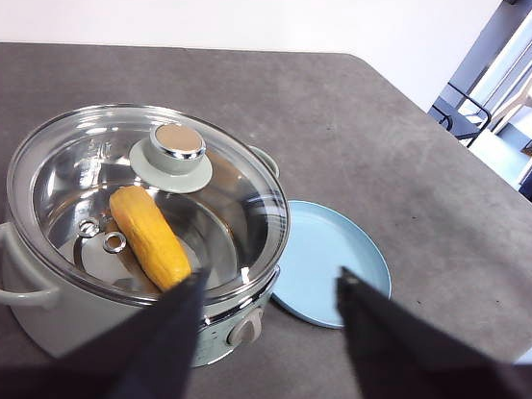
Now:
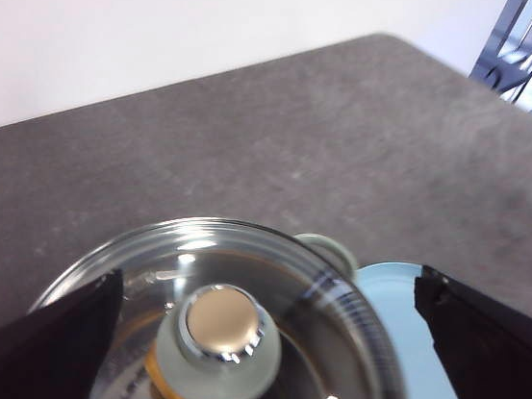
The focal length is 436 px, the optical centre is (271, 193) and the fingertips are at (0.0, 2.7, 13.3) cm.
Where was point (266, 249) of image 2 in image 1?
[214, 144]
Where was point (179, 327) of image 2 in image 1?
[150, 136]
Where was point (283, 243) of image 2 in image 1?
[229, 143]
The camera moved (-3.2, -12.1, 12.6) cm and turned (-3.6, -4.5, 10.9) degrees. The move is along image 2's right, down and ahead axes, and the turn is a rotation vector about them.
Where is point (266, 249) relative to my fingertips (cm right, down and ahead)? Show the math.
In image 1: (214, 144)
Lens distortion: small
Without the rotation = (214, 144) rotated by (3.6, 4.5, -10.9) degrees = (237, 125)
Shift in y = 125 - 249 = -124 px
Pixels from centre = 125 - 193 = -68 px
Depth = (focal length * move down - pixels from centre * move ahead) / shift = (436 * (-12.1) - (-68) * 12.6) / (-124) = (-5275.6 - (-856.8)) / (-124) = -4418.8 / (-124) = 35.6 cm
Right of the camera = (x - centre x) * depth / focal length = (266 - 271) * 35.6 / 436 = -0.4 cm
Down from the camera = (y - centre y) * depth / focal length = (249 - 193) * 35.6 / 436 = 4.6 cm
Offset = (right, down, depth) - fingertips = (-0.4, 4.6, 35.6) - (0.0, 2.7, 13.3) = (-0.4, 1.9, 22.3) cm
If I closed now, would that point be between the fingertips? no
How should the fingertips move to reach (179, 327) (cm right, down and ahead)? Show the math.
In image 1: (150, 136)
Lens distortion: small
Without the rotation = (150, 136) rotated by (3.6, 4.5, -10.9) degrees = (174, 130)
Shift in y = 130 - 327 = -197 px
Pixels from centre = 130 - 193 = -63 px
Depth = (focal length * move down - pixels from centre * move ahead) / shift = (436 * (-12.1) - (-63) * 12.6) / (-197) = (-5275.6 - (-793.8)) / (-197) = -4481.8 / (-197) = 22.8 cm
Right of the camera = (x - centre x) * depth / focal length = (179 - 271) * 22.8 / 436 = -4.8 cm
Down from the camera = (y - centre y) * depth / focal length = (327 - 193) * 22.8 / 436 = 7.0 cm
Offset = (right, down, depth) - fingertips = (-4.8, 7.0, 22.8) - (0.0, 2.7, 13.3) = (-4.8, 4.3, 9.5) cm
If I closed now, would that point be between the fingertips? no
